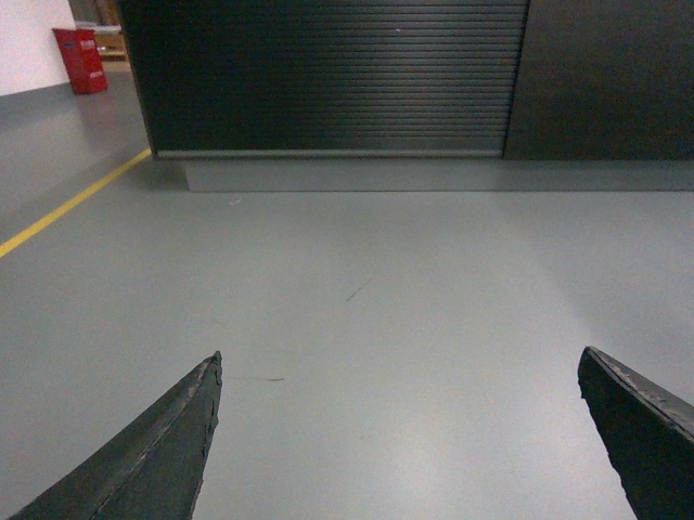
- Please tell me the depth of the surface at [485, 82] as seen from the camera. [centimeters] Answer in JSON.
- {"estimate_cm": 151.7}
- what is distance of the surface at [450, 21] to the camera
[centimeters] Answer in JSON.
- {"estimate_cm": 142.5}
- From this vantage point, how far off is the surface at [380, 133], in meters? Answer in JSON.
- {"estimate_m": 1.620}
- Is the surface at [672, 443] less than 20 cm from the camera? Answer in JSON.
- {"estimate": true}
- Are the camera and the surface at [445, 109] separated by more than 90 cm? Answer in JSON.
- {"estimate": true}
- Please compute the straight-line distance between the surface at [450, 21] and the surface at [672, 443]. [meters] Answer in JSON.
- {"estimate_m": 1.621}
